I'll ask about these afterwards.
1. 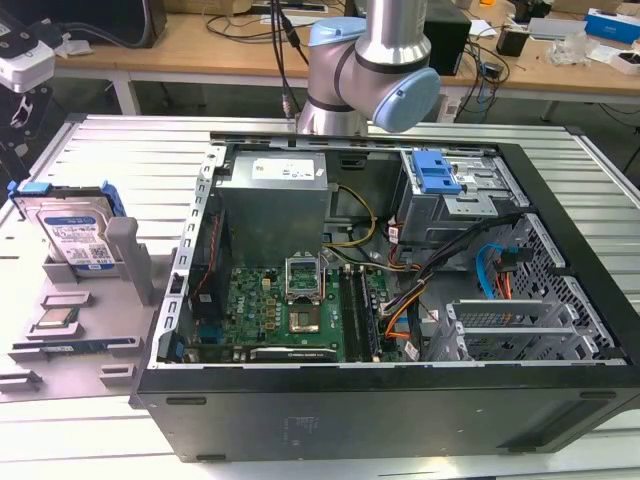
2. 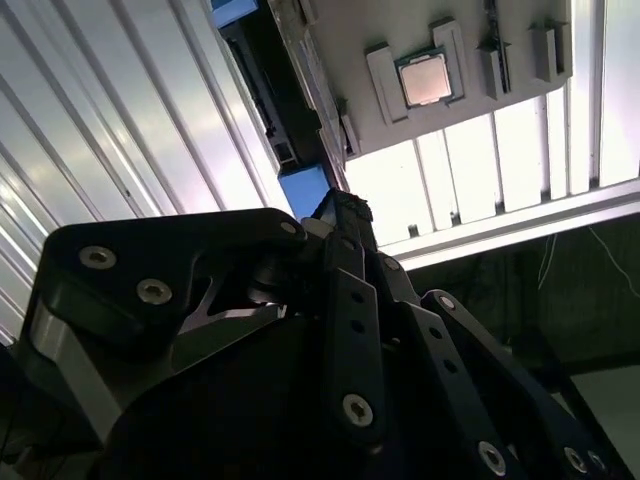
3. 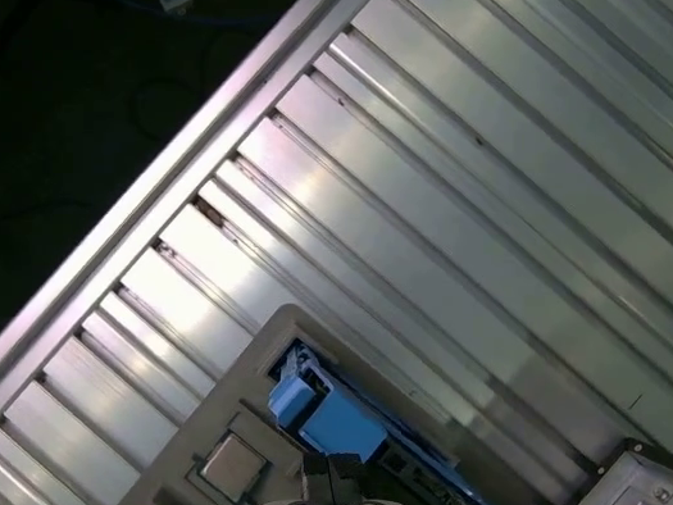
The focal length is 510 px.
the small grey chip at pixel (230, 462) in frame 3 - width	3.2 cm.
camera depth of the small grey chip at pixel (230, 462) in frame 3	32.6 cm.
